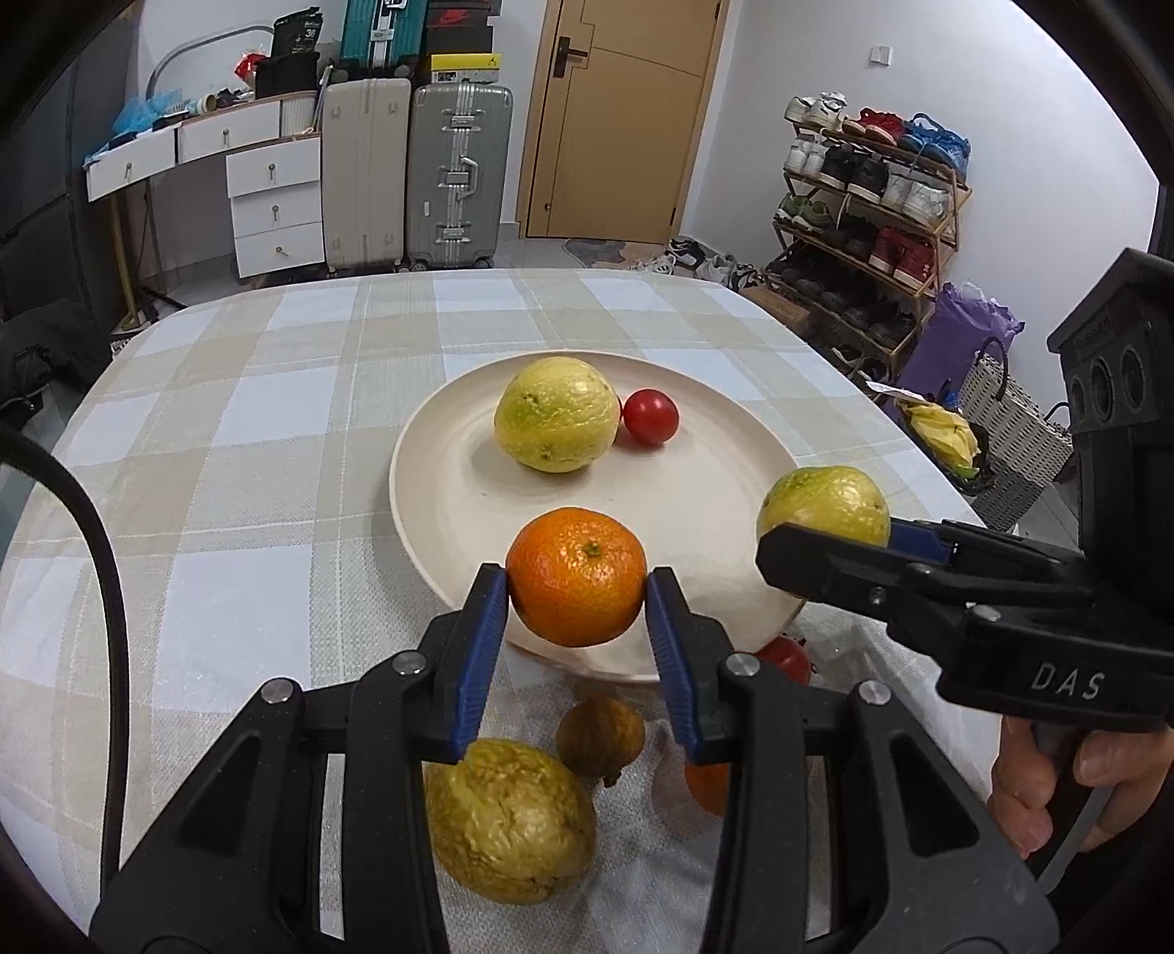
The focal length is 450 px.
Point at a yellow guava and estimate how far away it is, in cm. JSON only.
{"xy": [556, 413], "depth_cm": 22.3}
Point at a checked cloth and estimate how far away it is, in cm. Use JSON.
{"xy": [220, 412], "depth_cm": 25.8}
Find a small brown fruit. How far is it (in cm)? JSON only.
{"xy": [600, 736], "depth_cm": 13.4}
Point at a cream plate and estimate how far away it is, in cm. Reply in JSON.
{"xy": [441, 470], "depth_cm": 24.0}
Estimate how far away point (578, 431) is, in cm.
22.6
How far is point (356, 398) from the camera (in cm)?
29.2
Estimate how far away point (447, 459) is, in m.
0.248
